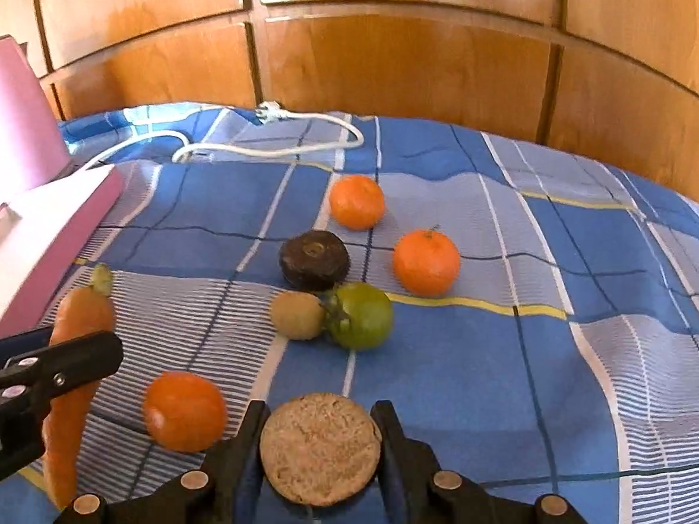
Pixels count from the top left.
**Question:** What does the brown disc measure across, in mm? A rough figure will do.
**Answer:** 32 mm

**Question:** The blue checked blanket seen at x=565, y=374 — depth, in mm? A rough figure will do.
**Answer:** 152 mm

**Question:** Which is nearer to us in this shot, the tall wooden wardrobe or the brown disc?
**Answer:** the brown disc

